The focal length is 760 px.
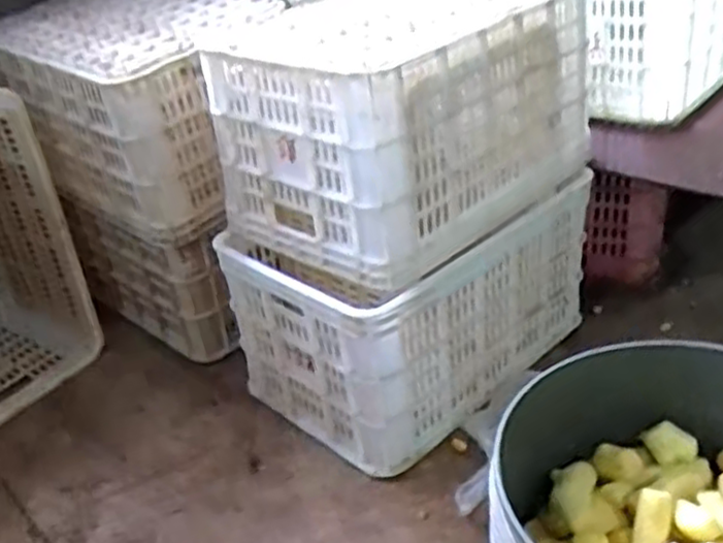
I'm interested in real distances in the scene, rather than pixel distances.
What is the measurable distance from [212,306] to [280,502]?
0.39 metres

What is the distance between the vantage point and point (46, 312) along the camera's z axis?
4.792 ft

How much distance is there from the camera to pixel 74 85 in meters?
1.13

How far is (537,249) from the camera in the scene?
3.796 feet

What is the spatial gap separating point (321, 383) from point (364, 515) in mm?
194

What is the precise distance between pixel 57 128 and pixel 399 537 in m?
0.87

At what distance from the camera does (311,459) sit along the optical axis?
1.11 m

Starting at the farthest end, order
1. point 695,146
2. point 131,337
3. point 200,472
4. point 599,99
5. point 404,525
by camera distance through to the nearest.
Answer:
point 131,337
point 599,99
point 695,146
point 200,472
point 404,525

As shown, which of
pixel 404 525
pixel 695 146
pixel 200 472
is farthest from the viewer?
pixel 695 146

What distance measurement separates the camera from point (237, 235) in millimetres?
1150

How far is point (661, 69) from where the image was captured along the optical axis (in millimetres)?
1284

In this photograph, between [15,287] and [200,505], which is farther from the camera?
[15,287]

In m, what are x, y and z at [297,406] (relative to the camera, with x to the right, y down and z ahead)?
(-0.102, 0.215, 1.204)

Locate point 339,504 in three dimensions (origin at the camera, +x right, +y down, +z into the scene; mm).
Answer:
(-30, 321, 1042)

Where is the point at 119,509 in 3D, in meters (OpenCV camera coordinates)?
(-0.348, 0.341, 1.076)

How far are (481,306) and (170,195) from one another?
508mm

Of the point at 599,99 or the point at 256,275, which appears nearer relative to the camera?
the point at 256,275

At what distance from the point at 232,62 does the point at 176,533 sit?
2.110 ft

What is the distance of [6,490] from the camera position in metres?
1.15

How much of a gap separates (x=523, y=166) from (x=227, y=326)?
60.1cm

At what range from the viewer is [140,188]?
116.1cm

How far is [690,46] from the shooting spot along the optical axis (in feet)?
4.22
